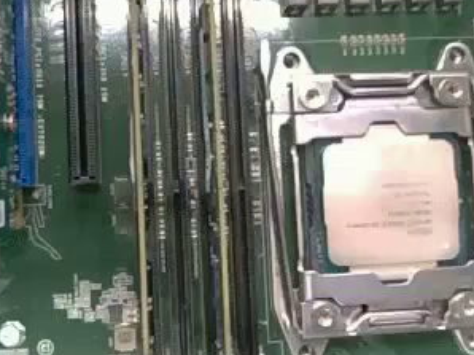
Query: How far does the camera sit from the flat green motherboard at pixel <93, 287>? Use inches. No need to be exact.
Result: 8 in
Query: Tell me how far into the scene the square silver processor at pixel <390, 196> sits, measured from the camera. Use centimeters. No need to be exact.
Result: 20 cm
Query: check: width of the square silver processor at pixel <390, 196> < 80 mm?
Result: yep
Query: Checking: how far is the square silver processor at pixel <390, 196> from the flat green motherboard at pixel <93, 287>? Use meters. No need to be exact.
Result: 0.10 m
